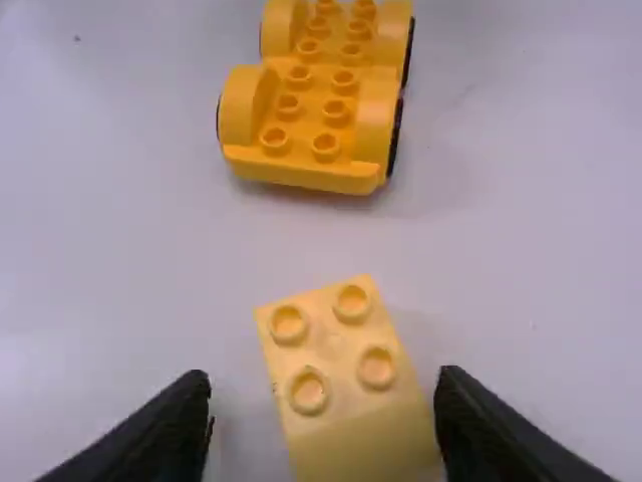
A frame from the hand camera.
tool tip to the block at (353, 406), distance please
1.3 centimeters
